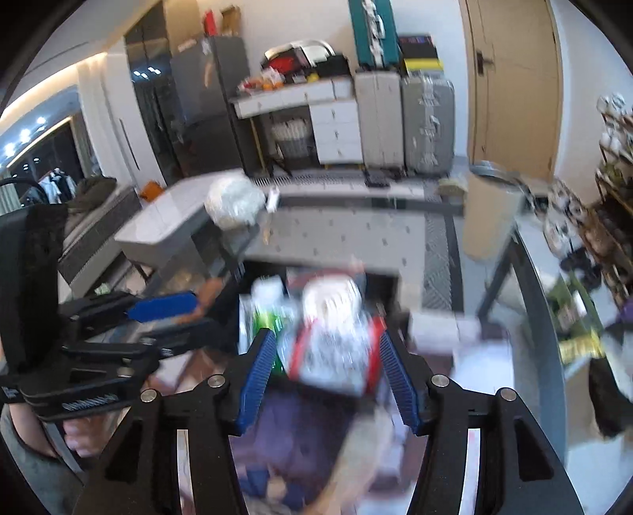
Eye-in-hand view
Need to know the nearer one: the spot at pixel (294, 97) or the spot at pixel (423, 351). the spot at pixel (423, 351)
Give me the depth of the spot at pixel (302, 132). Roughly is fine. around 1613mm
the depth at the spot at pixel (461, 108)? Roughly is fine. around 1386mm
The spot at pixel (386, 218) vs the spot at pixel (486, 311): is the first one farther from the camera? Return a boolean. true
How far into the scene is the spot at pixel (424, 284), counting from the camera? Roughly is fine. around 300mm
